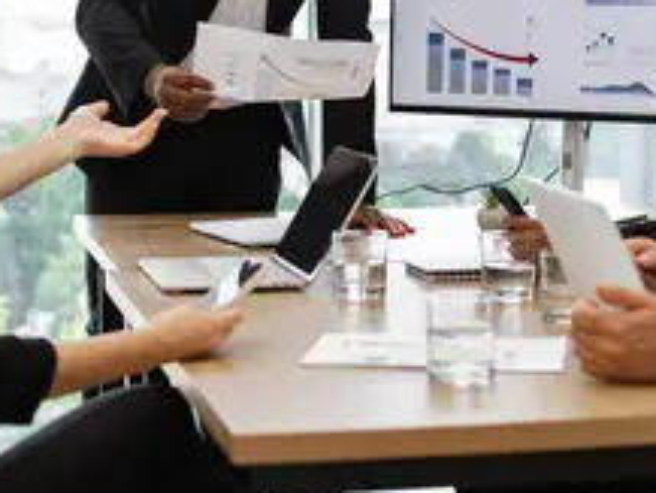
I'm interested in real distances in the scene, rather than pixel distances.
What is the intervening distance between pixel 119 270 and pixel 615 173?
83.7 inches

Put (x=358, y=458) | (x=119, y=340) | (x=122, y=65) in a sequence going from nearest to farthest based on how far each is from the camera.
(x=358, y=458), (x=119, y=340), (x=122, y=65)

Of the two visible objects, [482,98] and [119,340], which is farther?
[482,98]

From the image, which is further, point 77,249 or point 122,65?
point 77,249

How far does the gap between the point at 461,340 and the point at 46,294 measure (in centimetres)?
254

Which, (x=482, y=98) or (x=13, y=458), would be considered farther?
(x=482, y=98)

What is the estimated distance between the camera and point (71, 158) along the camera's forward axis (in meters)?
2.74

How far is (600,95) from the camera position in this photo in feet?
11.2

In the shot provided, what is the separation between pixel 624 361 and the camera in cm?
197

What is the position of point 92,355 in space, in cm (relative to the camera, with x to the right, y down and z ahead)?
(-25, 12, 204)

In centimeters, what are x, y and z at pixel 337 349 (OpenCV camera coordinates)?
(1, 12, 217)

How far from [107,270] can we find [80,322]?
151 centimetres

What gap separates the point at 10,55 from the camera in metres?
4.26

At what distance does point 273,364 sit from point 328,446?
1.17ft

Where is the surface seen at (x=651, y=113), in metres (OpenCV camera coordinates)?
(0.57, -0.24, 3.37)

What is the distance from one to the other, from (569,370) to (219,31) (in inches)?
54.0

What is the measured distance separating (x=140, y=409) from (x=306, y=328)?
0.82 ft

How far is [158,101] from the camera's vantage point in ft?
10.5

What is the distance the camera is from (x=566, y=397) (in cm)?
191

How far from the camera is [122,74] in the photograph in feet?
10.9

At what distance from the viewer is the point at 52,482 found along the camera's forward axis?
6.95 feet

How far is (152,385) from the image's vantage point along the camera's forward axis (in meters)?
2.33

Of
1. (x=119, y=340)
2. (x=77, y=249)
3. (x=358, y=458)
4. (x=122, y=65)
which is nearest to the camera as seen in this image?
(x=358, y=458)
